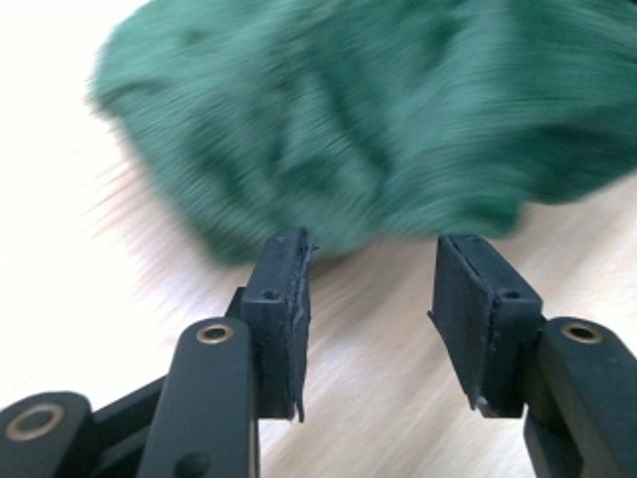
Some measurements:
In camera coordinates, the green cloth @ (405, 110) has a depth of 12.1 centimetres.
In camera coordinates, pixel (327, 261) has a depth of 16.1 centimetres.
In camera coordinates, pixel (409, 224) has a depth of 10.8 centimetres.
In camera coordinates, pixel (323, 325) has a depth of 15.2 centimetres.
